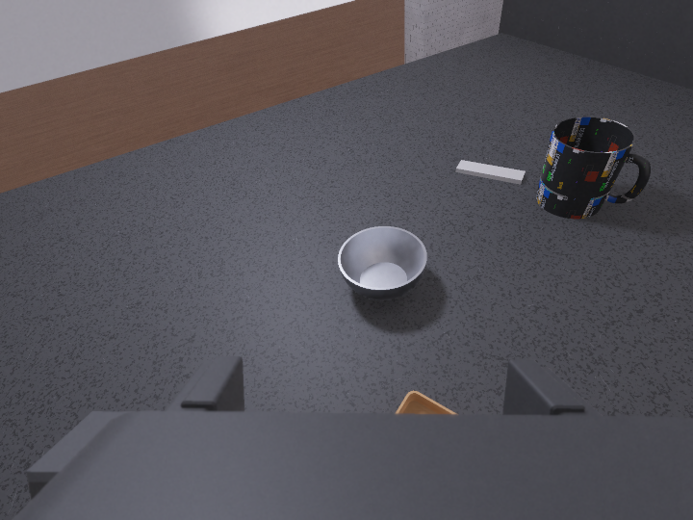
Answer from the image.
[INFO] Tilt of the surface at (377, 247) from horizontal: 61 deg
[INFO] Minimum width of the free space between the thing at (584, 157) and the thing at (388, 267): 182 mm
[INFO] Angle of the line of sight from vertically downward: 44 deg
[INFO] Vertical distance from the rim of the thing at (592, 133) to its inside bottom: 84 mm
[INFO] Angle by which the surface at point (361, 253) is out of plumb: 30 deg
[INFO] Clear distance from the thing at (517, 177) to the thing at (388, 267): 187 mm
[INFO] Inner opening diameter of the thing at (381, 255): 87 mm
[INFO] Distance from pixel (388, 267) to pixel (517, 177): 235 mm
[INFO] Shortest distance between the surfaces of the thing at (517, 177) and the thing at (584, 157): 24 mm
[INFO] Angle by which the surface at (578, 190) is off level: 88 deg
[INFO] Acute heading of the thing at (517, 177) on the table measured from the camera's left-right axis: 29 deg
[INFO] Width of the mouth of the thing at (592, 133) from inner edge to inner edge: 77 mm
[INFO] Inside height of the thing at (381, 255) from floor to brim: 38 mm
